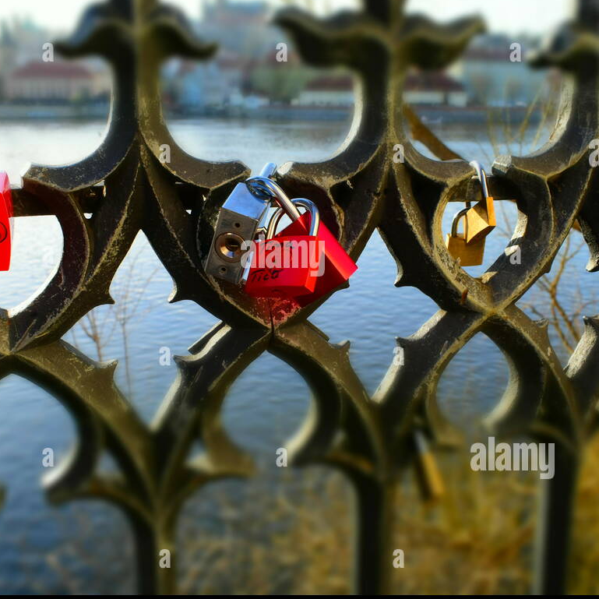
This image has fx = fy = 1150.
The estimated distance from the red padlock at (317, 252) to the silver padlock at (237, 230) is 4.2 cm.
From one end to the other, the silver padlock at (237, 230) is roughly 6.2 cm.
